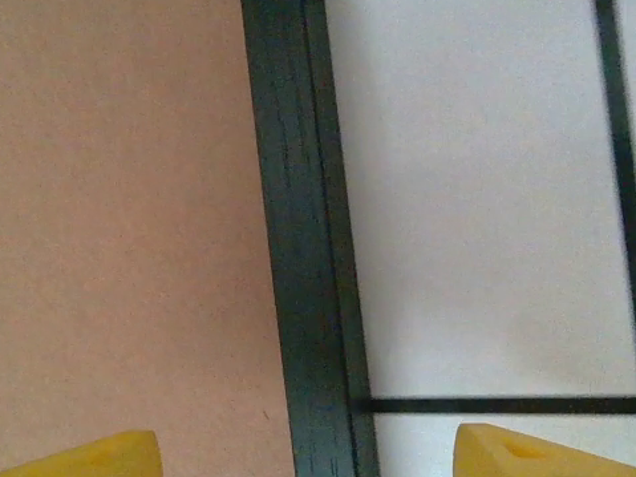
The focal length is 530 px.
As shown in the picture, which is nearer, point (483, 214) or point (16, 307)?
point (483, 214)

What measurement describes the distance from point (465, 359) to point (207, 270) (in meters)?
0.068

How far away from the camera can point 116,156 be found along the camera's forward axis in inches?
5.91

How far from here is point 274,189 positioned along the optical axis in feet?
0.408

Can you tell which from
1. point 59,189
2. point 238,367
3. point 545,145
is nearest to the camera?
point 545,145

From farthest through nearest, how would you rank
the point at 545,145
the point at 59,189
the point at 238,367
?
1. the point at 59,189
2. the point at 238,367
3. the point at 545,145

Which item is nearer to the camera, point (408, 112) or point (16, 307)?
point (408, 112)

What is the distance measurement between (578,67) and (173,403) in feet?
0.416

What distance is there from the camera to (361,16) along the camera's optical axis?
12.3cm

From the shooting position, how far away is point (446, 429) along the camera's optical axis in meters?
0.115

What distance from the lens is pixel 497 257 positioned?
0.366ft

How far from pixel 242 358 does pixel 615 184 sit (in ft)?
0.304

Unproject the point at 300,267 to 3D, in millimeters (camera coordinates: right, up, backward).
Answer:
(-4, -7, -121)

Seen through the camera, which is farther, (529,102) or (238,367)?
(238,367)

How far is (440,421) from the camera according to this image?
4.55 inches

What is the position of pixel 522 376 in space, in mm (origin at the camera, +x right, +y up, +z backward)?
(42, -29, -110)

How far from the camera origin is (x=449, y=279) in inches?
4.53

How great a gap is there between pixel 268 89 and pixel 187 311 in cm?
6.2

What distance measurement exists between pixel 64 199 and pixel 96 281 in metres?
0.028

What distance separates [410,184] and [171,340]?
7.7cm

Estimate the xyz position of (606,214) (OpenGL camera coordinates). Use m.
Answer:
(0.056, 0.005, -0.104)

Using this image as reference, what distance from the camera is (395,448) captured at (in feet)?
0.391

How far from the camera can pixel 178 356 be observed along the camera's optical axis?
0.142 meters
